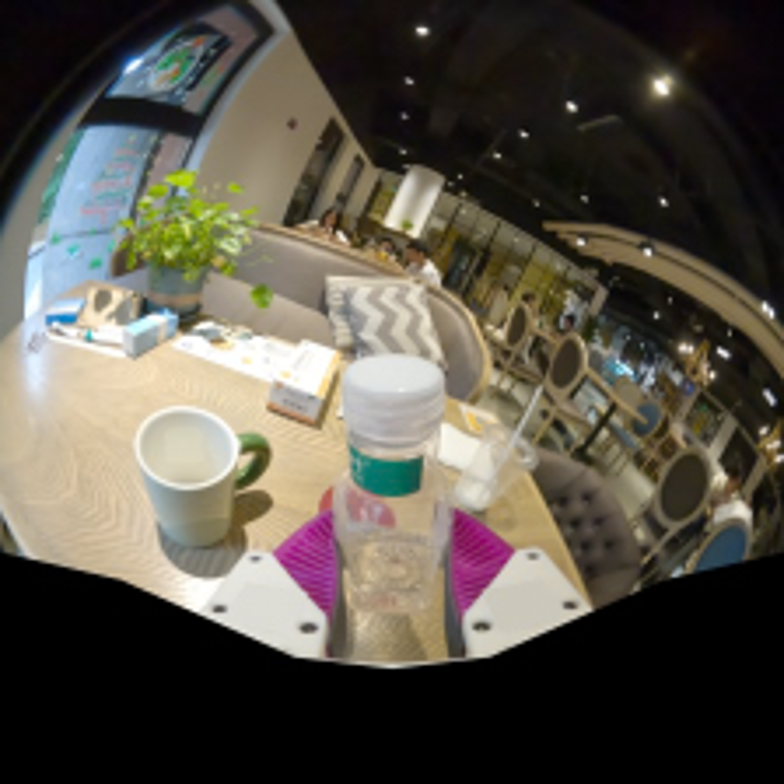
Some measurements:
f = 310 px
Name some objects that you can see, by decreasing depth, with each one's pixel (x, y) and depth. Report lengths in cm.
1. green potted plant: [589, 330]; 565.3 cm
2. round back chair: [596, 358]; 543.7 cm
3. round back chair: [624, 386]; 316.5 cm
4. round back chair: [519, 323]; 276.6 cm
5. round back chair: [568, 365]; 214.8 cm
6. gray sofa: [299, 264]; 136.9 cm
7. chevron pillow: [337, 288]; 134.3 cm
8. chevron pillow: [397, 316]; 126.4 cm
9. gray tufted chair: [593, 523]; 67.8 cm
10. white cardboard box: [302, 386]; 40.0 cm
11. green potted plant: [180, 225]; 36.7 cm
12. clear cup with straw: [502, 456]; 36.0 cm
13. light blue box: [145, 334]; 35.6 cm
14. white mug: [187, 453]; 22.4 cm

